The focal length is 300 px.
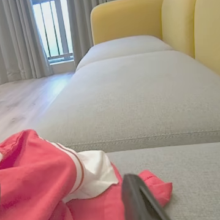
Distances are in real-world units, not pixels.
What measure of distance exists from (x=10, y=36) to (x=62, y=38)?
0.66 m

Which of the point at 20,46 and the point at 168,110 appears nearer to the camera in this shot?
the point at 168,110

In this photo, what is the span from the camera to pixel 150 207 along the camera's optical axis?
0.09 m

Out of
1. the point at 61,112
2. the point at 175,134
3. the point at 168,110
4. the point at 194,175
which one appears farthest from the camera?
the point at 61,112

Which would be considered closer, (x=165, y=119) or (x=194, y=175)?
(x=194, y=175)

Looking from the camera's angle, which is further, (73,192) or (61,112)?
(61,112)

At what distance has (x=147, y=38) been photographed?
242.5 cm

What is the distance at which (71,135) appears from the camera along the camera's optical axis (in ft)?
2.18

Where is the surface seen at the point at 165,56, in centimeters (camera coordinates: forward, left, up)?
(139.2, -22.8, 21.9)

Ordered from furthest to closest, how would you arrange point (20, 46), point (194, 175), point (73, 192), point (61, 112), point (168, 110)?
point (20, 46)
point (61, 112)
point (168, 110)
point (194, 175)
point (73, 192)

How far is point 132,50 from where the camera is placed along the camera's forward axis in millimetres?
1866

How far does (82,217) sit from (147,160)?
0.19m

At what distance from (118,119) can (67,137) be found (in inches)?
4.73

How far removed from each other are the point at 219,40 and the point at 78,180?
1.05m

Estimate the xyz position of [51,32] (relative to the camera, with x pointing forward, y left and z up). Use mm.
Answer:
(3935, 742, 967)

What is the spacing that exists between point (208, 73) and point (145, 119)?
419 millimetres

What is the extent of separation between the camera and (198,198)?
31.7 cm

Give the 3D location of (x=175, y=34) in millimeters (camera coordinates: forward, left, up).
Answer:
(2028, -385, 447)

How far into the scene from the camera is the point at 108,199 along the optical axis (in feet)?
0.89

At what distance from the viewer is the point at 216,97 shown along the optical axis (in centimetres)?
76.4

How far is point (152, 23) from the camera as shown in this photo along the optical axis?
2.79 meters

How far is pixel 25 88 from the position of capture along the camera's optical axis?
10.756 ft

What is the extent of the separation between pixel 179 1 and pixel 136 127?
1.46 m
